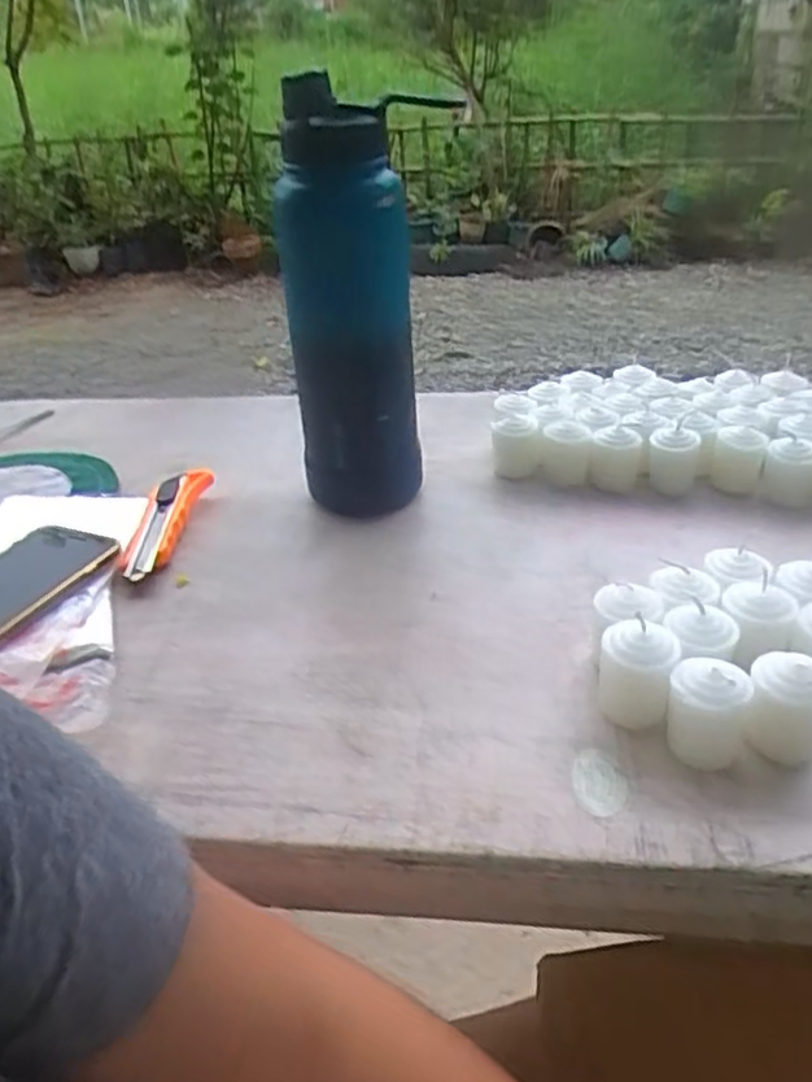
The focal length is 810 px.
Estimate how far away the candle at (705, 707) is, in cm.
39.5
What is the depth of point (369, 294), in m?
0.537
